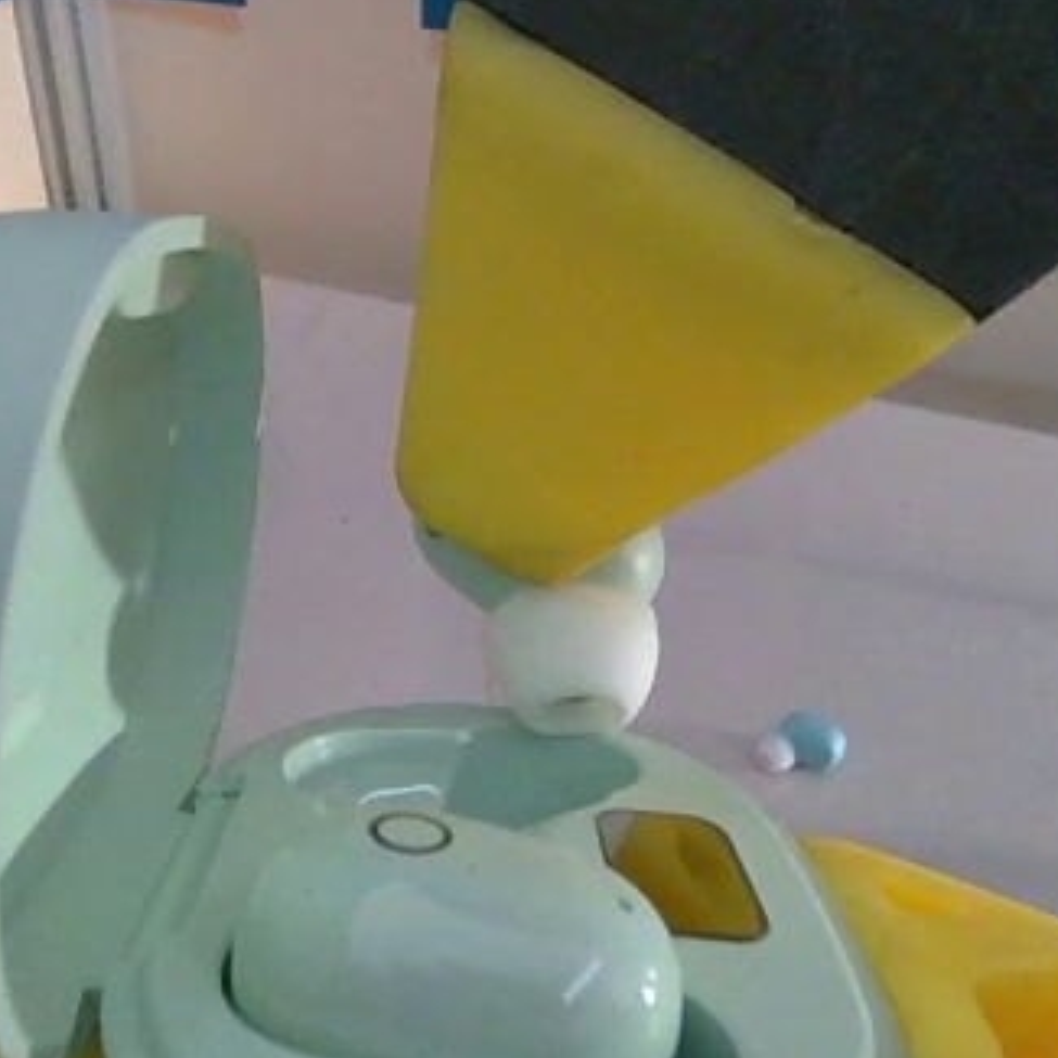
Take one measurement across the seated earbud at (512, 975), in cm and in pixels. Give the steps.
True size ≈ 2.1 cm
Endpoints: (253, 889), (679, 1031)
Apparent size = sqrt((679 - 253)^2 + (1031 - 889)^2) = 449 px
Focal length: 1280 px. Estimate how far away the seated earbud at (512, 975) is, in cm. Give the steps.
Distance from the camera = focal length * true size / apparent size = 1280 * 2.1 / 449 = 6.0 cm
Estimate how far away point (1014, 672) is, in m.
0.45
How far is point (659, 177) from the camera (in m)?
0.07
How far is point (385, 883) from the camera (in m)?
0.06
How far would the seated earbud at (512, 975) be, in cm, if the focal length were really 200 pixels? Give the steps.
Distance from the camera = focal length * true size / apparent size = 200 * 2.1 / 449 = 0.9 cm
